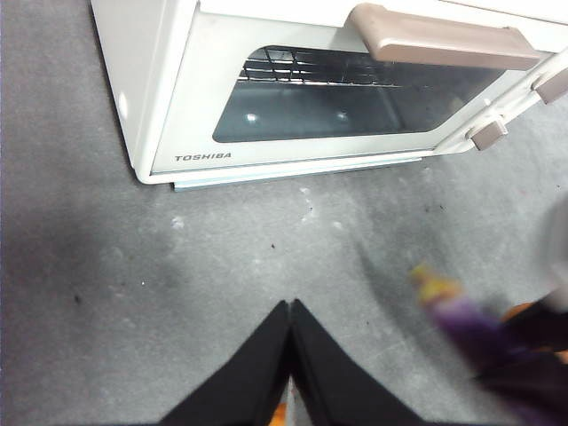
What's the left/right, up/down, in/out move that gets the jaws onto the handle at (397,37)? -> Right: 4.9 cm, up: 8.2 cm, forward: 10.2 cm.
